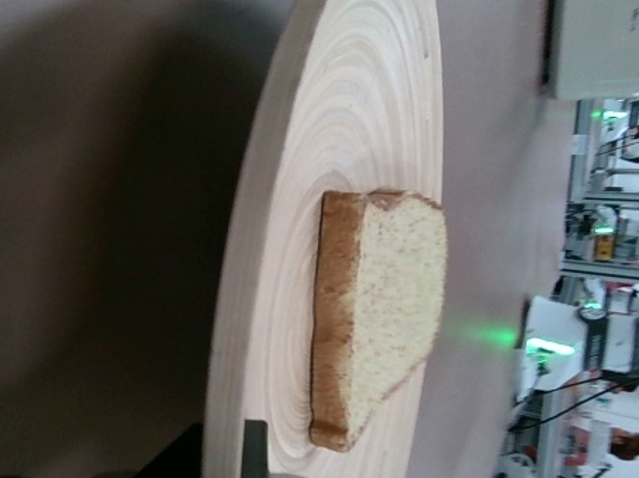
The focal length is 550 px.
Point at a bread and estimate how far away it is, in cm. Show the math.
Position in the image: (383, 239)
Edges: (368, 419), (387, 192)
Size in the image = √((387 − 368)² + (419 − 192)²) = 228 px
Physical size ≈ 10.2 cm
Depth = focal length × physical size / size in the image = 550 × 10.2 / 228 = 24.6 cm
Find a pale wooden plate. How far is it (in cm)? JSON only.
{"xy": [349, 113], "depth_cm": 21.9}
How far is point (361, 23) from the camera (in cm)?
20.4
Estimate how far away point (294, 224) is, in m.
0.195
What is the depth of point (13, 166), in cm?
14.7
